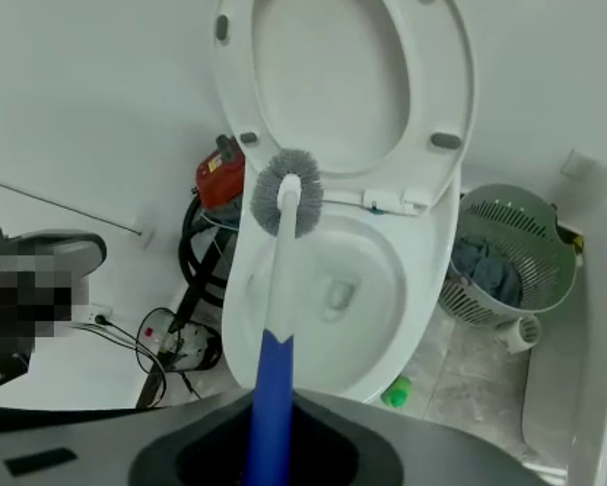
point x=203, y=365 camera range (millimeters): 719
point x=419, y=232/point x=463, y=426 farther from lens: point x=463, y=426
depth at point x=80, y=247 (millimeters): 116
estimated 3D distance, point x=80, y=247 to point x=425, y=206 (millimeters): 438
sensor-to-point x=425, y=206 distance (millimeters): 354
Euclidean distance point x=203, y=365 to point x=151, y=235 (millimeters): 550
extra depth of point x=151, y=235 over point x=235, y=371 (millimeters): 373
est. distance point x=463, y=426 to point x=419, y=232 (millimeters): 634
